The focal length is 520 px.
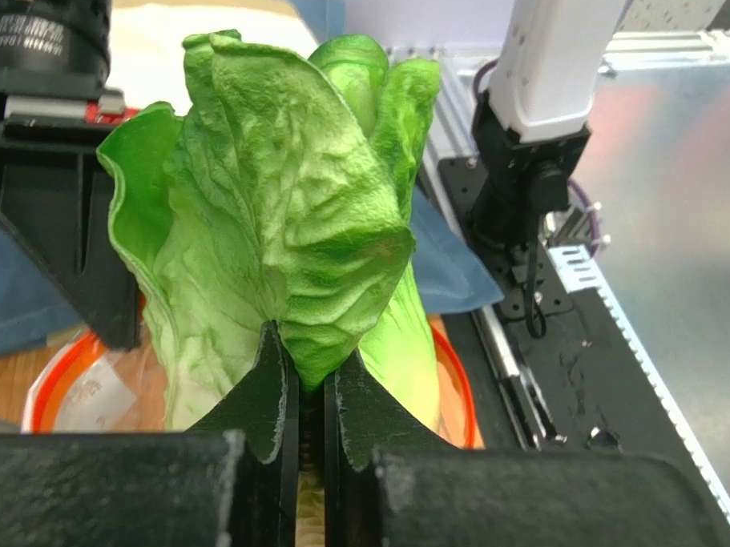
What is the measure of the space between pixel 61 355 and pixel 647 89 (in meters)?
0.762

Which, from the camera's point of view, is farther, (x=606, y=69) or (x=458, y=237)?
(x=606, y=69)

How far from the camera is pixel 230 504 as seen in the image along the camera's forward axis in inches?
1.27

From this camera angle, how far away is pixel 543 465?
0.111 ft

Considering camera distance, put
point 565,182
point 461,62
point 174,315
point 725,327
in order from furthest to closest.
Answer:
point 461,62
point 725,327
point 565,182
point 174,315

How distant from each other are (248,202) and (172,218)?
0.042 metres

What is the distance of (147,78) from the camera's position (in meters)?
0.361

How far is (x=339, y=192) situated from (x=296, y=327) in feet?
0.090

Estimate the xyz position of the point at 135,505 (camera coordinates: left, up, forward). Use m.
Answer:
(0.014, -0.014, 0.030)

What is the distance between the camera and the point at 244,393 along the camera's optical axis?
9.2cm

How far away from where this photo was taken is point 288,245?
96mm

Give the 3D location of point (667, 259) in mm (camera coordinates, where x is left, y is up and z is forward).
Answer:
(-296, 14, 537)

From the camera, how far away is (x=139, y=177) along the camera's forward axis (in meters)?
0.135

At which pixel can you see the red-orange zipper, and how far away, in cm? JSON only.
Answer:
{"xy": [58, 373], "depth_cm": 19.5}

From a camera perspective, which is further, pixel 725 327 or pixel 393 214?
pixel 725 327

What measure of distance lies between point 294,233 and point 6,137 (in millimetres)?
161

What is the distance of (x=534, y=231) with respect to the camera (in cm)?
48.2

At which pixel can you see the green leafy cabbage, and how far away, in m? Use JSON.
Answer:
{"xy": [280, 211], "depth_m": 0.098}

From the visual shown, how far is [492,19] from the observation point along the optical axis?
0.692m
